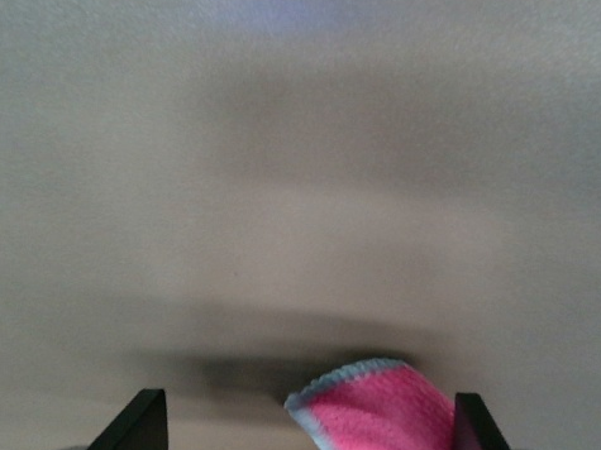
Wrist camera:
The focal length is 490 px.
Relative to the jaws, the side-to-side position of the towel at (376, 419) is 0.8 in right.
